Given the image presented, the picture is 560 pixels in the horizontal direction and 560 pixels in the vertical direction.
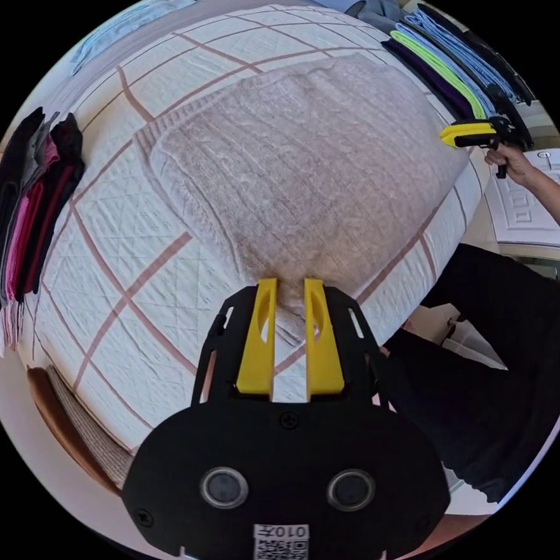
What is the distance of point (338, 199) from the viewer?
18.6 centimetres

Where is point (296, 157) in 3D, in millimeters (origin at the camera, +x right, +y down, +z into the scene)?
(19, -139, 174)

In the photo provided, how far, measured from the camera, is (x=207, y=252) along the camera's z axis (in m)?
0.179

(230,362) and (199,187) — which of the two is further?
(199,187)

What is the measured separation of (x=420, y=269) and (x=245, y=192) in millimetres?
253

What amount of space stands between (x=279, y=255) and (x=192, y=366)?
0.552ft

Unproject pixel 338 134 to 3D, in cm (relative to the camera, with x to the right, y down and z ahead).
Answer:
(7.3, -18.5, 17.5)

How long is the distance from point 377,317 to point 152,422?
1.283ft

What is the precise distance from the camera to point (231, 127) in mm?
161

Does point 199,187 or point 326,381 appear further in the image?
point 199,187

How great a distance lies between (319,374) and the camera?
6.6 cm

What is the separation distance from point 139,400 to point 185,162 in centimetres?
34.2

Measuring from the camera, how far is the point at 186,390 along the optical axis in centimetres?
18.9

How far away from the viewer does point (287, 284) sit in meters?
0.192

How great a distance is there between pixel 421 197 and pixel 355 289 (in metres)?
0.173

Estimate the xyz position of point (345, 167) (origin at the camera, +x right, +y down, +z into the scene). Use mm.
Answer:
(77, -134, 181)

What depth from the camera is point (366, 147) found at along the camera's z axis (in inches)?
6.82

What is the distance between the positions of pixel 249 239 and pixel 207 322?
0.330ft

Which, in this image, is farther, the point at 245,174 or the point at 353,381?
the point at 245,174

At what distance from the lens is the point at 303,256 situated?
0.626 feet

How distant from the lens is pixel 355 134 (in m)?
0.171
